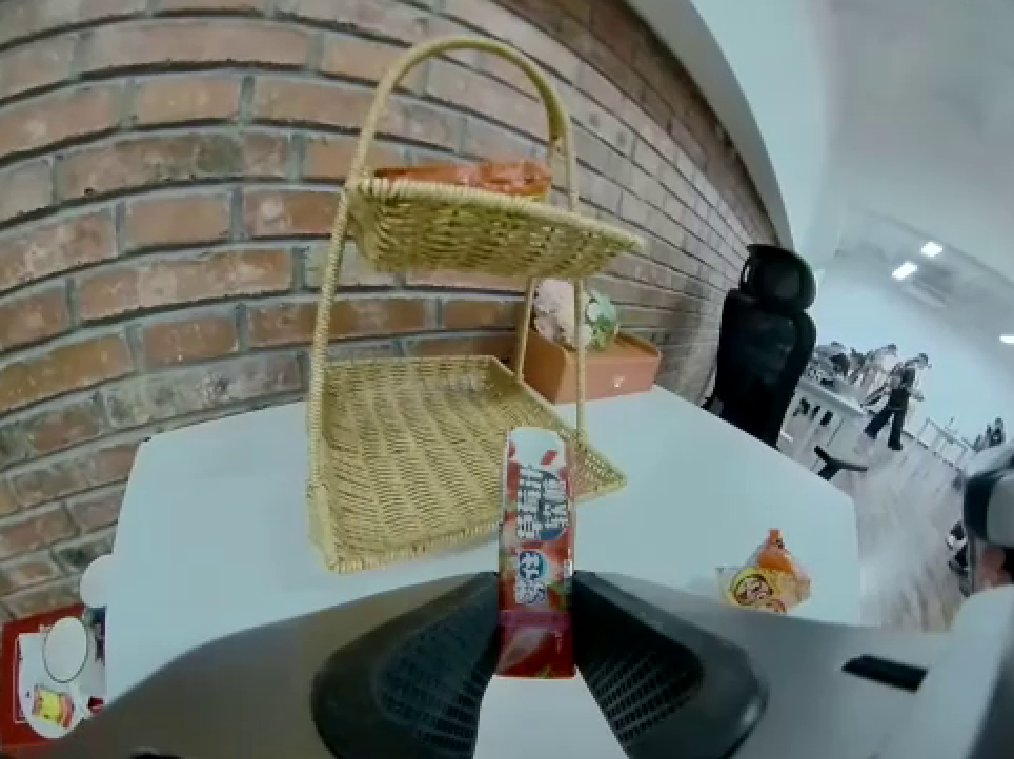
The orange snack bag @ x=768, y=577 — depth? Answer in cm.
18.5cm.

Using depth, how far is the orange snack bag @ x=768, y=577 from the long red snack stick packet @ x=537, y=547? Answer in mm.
203mm.

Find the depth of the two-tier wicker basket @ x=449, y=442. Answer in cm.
30.4cm.

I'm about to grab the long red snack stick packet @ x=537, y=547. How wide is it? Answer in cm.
2.5cm.

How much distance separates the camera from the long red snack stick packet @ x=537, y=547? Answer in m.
0.105m.

